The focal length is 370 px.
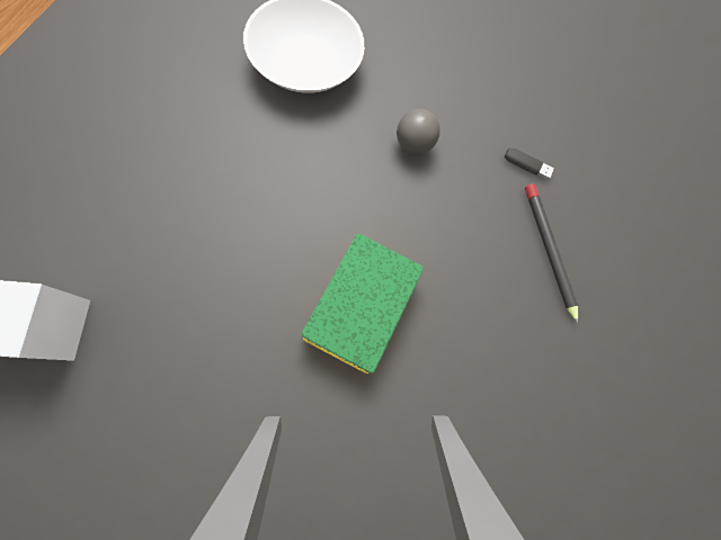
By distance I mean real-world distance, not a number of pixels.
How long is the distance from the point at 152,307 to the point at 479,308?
0.893 feet

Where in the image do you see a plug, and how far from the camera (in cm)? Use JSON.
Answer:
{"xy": [528, 163], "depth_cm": 36.6}

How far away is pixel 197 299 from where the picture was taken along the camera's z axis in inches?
11.99

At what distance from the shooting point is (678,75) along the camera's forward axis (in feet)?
1.42

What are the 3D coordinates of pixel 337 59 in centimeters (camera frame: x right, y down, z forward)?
(-2.3, -21.3, 37.8)

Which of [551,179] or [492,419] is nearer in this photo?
[492,419]

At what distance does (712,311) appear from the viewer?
35.5 cm

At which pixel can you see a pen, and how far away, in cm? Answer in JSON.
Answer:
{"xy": [552, 251], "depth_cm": 34.3}

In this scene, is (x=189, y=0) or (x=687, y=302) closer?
(x=687, y=302)

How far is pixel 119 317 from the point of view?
294 mm

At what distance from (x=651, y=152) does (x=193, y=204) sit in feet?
1.53

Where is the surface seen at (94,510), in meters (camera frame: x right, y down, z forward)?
(-0.184, 0.166, 0.259)

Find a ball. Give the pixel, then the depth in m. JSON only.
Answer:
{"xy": [418, 132], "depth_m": 0.330}

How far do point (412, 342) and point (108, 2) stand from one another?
0.44 metres

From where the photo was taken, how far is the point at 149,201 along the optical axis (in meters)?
0.32

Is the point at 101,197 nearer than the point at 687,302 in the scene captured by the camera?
Yes

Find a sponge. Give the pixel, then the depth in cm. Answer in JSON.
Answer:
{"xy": [363, 304], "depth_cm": 28.7}

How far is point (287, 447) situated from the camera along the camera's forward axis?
0.28m

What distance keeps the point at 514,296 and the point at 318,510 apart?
9.28 inches

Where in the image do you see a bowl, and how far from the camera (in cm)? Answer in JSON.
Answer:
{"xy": [303, 44], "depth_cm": 38.0}

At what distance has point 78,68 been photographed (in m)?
0.35

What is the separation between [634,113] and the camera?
0.41 m
